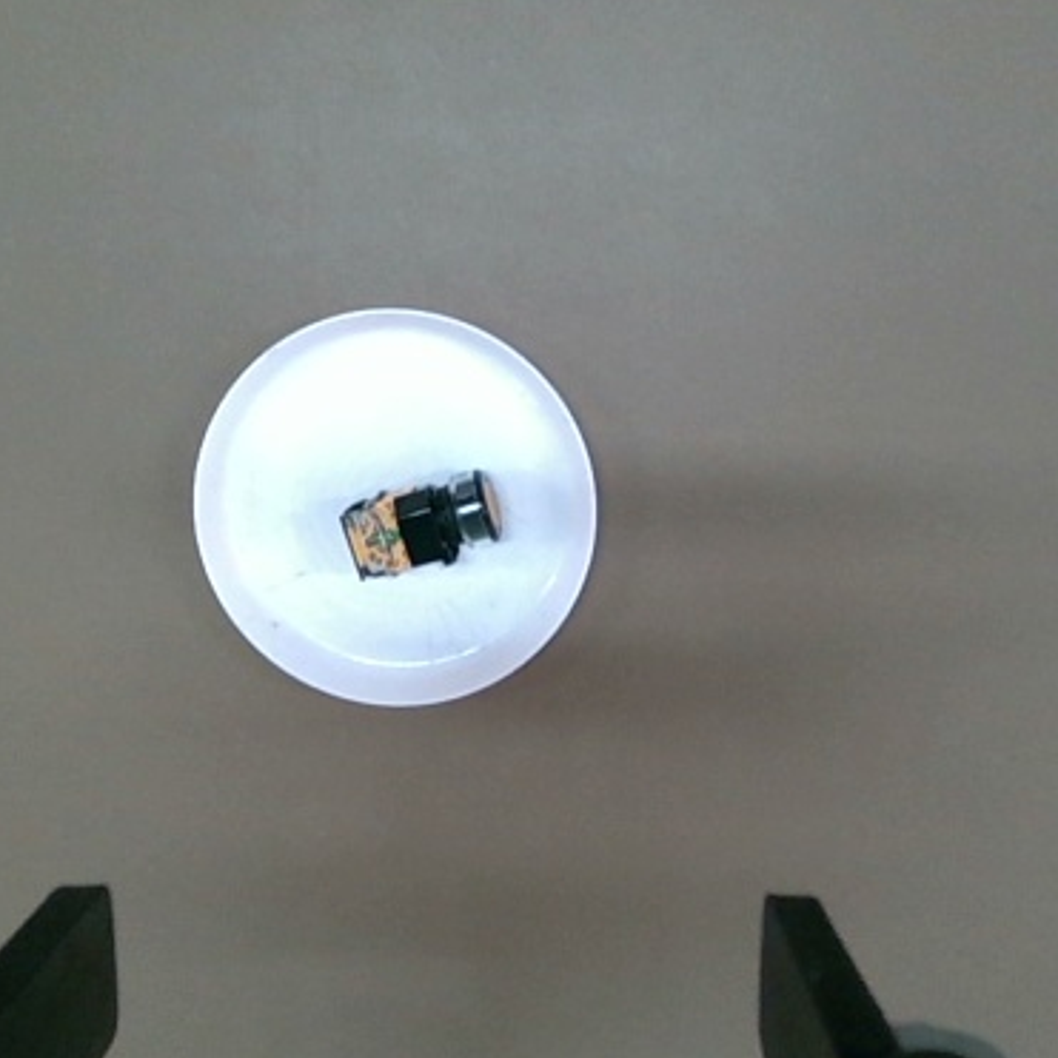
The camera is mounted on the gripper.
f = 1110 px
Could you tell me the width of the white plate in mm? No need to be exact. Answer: Around 185 mm, I'd say.
